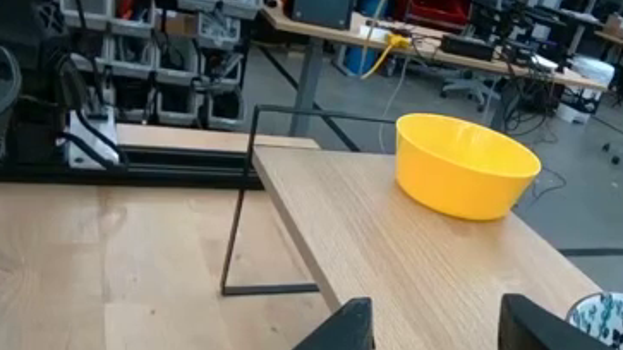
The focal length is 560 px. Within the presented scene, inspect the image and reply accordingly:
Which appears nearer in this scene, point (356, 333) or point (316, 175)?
point (356, 333)

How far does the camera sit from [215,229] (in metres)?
0.604

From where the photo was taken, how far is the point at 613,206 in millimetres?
3262

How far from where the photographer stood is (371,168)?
0.458 meters

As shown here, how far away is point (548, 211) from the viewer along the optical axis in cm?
297.8

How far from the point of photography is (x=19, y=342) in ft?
1.357

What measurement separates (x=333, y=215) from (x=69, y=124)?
1.321 feet

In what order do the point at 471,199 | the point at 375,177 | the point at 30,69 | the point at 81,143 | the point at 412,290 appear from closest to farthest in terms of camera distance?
the point at 412,290
the point at 471,199
the point at 375,177
the point at 30,69
the point at 81,143

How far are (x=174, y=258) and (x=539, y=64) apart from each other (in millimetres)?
2719

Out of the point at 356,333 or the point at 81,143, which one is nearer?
the point at 356,333

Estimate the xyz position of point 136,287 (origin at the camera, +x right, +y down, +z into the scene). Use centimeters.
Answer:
(-15.2, 10.0, 49.4)

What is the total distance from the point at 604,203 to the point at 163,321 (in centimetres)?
346.9

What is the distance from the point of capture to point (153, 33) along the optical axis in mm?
2251

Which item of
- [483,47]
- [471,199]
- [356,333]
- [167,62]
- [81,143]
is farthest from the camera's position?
[483,47]

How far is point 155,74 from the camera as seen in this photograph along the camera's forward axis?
7.513 ft

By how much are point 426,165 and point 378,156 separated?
0.303ft

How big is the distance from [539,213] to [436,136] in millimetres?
2746

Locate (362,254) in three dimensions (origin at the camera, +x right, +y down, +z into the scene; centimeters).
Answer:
(3.2, 4.9, 33.2)

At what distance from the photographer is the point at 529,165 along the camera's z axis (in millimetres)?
424

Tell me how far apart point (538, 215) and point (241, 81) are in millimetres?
1730

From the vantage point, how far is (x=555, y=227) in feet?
9.230

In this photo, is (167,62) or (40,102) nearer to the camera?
(40,102)

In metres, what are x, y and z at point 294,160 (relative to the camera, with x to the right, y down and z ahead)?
(-0.012, -0.011, 0.446)
